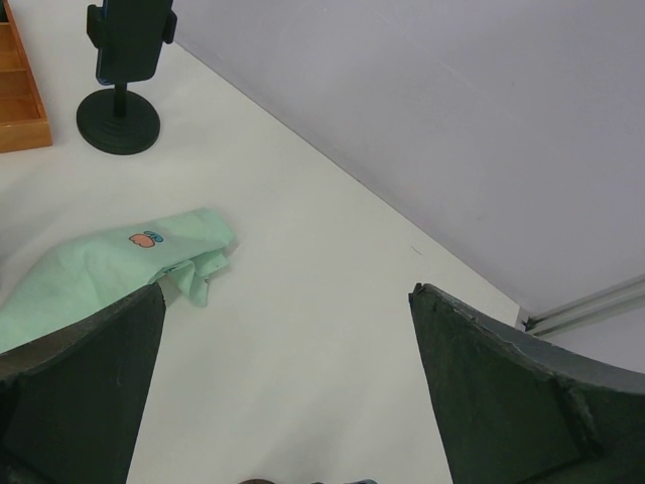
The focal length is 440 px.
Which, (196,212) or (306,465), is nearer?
(306,465)

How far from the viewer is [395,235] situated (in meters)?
0.722

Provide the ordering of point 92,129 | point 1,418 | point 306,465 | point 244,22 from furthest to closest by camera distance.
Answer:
point 244,22 → point 92,129 → point 306,465 → point 1,418

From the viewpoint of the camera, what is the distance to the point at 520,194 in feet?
2.106

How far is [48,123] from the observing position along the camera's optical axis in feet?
1.848

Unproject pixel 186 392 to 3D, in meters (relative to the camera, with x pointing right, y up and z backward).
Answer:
(-0.154, -0.171, -0.481)

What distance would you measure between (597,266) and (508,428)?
0.679m

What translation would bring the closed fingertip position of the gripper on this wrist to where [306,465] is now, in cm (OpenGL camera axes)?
(-0.7, -24.0, -35.0)

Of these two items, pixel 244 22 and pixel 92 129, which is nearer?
pixel 92 129

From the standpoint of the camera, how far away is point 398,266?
27.22 inches

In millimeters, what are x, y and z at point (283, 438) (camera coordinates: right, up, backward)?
(-46, -228, -502)

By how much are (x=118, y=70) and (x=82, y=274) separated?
0.768ft

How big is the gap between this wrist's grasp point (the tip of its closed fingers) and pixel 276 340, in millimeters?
422

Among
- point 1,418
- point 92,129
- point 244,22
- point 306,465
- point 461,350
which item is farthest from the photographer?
point 244,22

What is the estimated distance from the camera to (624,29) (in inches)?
18.39

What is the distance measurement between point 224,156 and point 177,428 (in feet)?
1.264

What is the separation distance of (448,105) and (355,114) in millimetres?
145

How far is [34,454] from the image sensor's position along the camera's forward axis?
0.071m

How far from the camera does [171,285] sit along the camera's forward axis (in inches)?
20.90

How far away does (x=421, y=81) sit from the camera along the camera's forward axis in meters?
0.598

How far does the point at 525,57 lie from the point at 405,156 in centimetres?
21.5

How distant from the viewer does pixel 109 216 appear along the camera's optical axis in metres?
0.538

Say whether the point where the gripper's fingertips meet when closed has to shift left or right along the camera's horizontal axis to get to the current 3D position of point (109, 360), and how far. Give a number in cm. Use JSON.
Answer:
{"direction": "left", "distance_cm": 3.9}

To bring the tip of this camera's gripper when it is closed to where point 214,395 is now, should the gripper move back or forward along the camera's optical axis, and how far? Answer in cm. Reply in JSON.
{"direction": "forward", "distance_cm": 34.3}

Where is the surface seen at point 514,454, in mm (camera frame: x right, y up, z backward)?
(36, -40, -85)

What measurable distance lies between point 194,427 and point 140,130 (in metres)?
0.401
